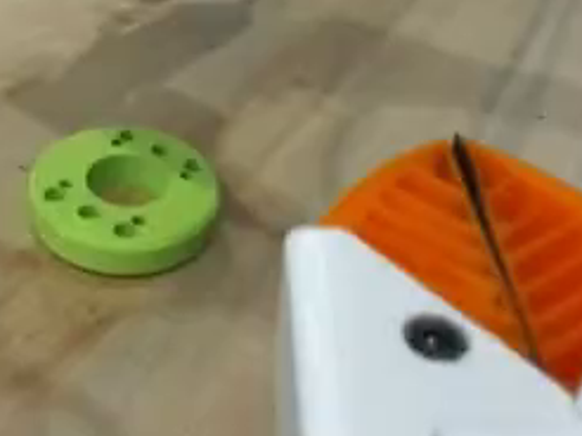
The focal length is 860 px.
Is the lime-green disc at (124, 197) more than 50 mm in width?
yes
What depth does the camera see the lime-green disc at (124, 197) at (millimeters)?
419 mm
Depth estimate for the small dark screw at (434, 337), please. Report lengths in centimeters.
11.8 cm
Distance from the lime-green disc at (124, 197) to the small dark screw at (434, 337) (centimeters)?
31.3 cm
